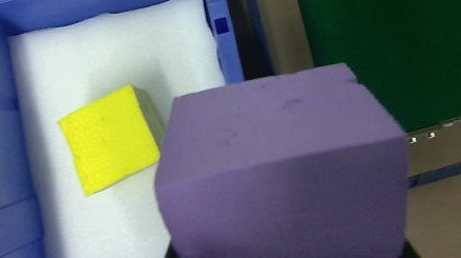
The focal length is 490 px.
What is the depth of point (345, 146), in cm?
10.7
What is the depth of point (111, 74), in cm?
41.0
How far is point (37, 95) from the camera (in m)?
0.408
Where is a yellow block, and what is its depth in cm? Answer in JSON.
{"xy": [111, 137], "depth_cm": 34.4}
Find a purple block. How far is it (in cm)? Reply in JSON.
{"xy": [282, 183], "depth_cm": 11.0}
